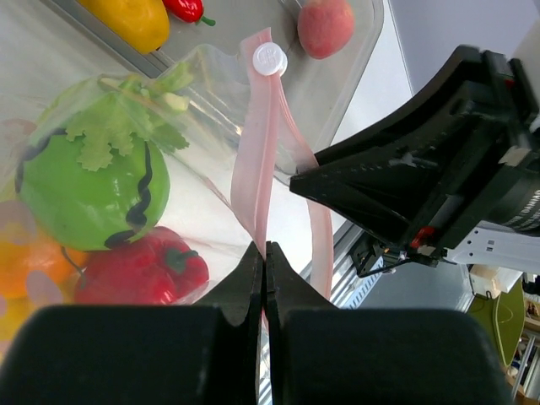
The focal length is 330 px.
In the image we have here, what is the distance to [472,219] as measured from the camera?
16.8cm

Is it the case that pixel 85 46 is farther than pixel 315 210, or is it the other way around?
pixel 85 46

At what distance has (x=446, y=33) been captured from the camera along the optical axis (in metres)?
0.634

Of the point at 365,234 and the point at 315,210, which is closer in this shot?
the point at 315,210

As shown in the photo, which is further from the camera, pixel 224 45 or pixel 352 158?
pixel 224 45

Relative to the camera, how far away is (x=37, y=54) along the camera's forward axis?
0.292 meters

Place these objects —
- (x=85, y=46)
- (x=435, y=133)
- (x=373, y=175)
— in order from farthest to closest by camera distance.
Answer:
(x=85, y=46) → (x=373, y=175) → (x=435, y=133)

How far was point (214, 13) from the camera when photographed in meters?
0.390

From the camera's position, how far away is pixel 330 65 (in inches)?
18.28

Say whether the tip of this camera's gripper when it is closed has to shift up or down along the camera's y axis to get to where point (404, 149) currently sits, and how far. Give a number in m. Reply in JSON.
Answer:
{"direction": "up", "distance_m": 0.048}

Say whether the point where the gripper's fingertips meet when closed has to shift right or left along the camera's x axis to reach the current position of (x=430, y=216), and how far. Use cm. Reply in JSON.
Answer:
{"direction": "right", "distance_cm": 8.9}

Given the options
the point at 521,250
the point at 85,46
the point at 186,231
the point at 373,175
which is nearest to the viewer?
the point at 373,175

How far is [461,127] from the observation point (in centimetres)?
14.0

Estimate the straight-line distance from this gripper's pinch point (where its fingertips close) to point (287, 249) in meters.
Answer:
0.366

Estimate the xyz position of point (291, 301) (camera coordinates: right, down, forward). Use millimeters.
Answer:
(5, 24, 81)

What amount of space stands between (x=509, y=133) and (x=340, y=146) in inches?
3.83

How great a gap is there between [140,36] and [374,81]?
1.436 ft

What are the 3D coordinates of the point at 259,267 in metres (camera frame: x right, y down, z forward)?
(-0.004, 0.020, 0.110)

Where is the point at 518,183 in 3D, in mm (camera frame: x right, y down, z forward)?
(121, -11, 159)

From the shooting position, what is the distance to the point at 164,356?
0.030 meters

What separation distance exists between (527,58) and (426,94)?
44 millimetres

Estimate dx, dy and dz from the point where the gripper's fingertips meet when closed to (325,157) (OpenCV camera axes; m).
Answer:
(0.038, -0.052, 0.071)

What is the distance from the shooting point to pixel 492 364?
3.0 cm

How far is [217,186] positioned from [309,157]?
23.0 cm

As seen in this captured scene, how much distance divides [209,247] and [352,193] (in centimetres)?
26.6

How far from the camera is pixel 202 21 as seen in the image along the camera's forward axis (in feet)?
1.252
